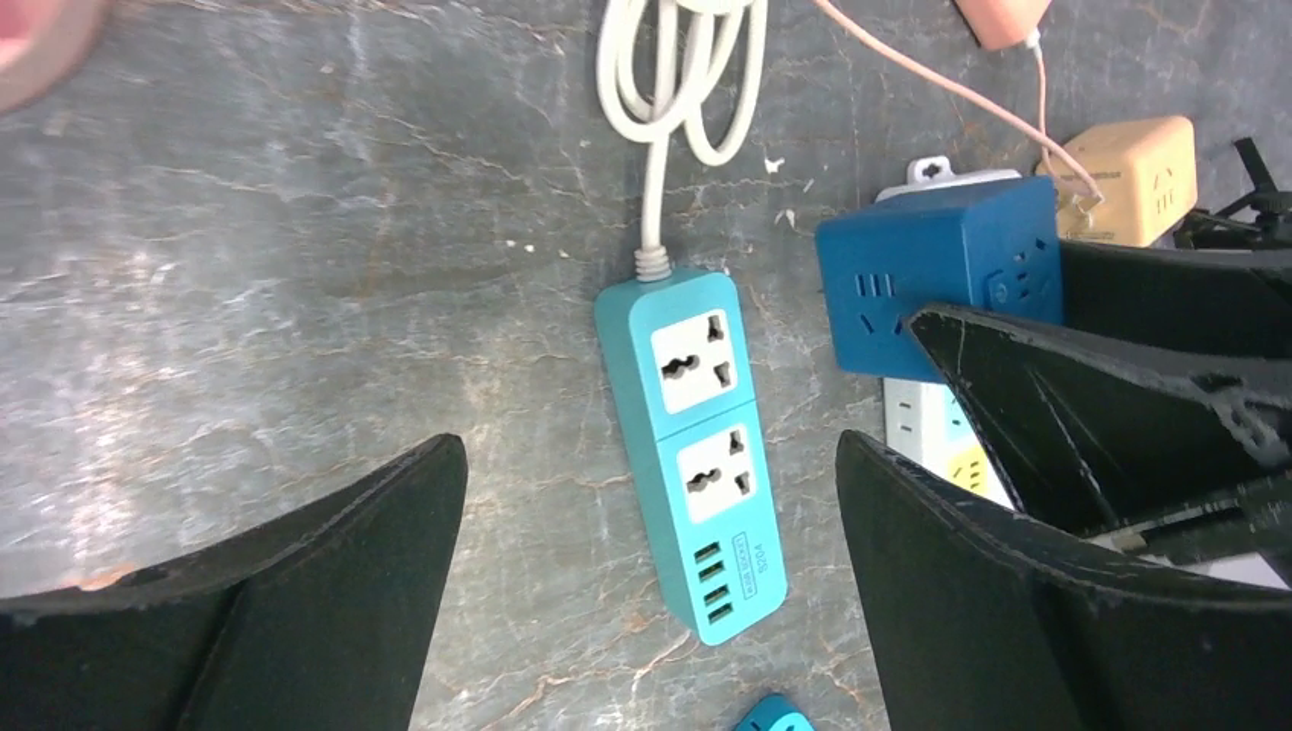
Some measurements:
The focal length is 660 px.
If this photo were cut into a left photo and a right photo, which one, left or right, would the round pink socket mostly fit into?
[a] right [b] left
Answer: b
Looking from the camera, should the label 'the round pink socket is on the left of the teal power strip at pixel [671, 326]' be rejected?
[a] no [b] yes
Answer: a
Sorting items by how far they are from the camera, closest first, does the teal power strip come after the round pink socket?
[a] yes [b] no
Answer: a
If someone viewed this photo upside down, would the round pink socket look higher than the teal power strip to them?
[a] no [b] yes
Answer: a
If a banner gradually covered the image from the bottom up, which of the teal power strip or the round pink socket would be hidden first?
[a] the round pink socket [b] the teal power strip
Answer: b
